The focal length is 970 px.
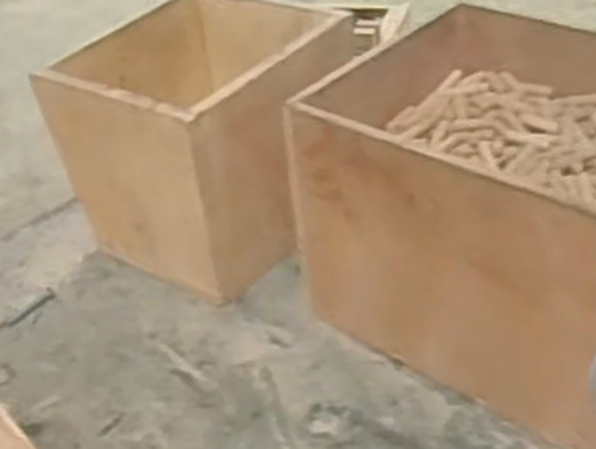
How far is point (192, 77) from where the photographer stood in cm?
112.2

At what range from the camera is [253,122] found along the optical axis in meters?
0.93

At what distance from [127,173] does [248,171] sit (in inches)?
4.86

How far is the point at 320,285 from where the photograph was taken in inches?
36.71

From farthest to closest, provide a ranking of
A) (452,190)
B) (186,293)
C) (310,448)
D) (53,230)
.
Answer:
(53,230), (186,293), (310,448), (452,190)

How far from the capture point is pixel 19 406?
2.977 ft

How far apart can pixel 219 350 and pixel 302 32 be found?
347 millimetres

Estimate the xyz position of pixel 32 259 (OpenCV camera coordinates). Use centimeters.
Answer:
(-31.4, 4.2, 112.5)

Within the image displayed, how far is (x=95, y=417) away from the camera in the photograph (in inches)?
34.99

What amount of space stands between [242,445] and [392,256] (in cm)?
21.1

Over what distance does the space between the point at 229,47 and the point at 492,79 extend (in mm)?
304

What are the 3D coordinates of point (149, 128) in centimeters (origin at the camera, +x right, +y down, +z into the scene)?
(-13.8, -8.9, 89.4)

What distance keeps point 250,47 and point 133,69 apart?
5.28 inches

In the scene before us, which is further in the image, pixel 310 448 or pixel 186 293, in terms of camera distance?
pixel 186 293

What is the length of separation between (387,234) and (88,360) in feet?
1.12

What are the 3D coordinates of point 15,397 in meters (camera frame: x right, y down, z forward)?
(-0.274, 0.168, 0.921)

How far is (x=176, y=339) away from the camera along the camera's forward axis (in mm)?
980

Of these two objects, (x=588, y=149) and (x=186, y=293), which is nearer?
(x=588, y=149)

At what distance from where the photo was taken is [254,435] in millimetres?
860

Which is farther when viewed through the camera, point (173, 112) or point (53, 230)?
point (53, 230)

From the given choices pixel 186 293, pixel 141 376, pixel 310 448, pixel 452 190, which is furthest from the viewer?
pixel 186 293

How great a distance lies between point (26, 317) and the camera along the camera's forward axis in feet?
3.37

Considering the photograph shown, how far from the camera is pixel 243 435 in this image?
0.86m
